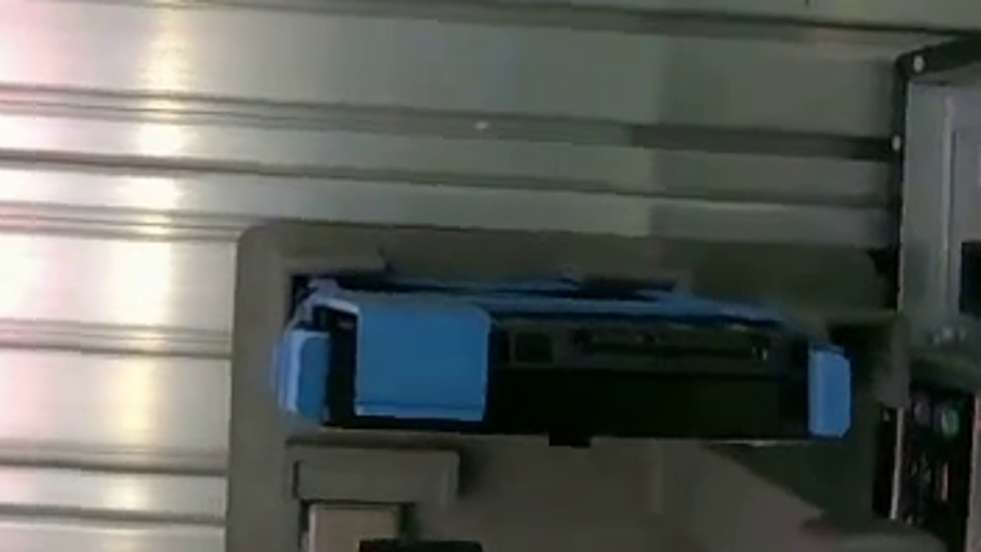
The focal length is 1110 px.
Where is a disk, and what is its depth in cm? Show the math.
Location: (572, 363)
Endpoints: (279, 356), (850, 374)
Size in pixels = sqrt((850 - 279)^2 + (374 - 356)^2) = 571 px
Real size: about 11.1 cm
Depth = focal length * real size / size in pixels = 1110 * 11.1 / 571 = 21.6 cm
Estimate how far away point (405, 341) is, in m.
0.219
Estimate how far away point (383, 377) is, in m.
0.218
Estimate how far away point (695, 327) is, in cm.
23.0
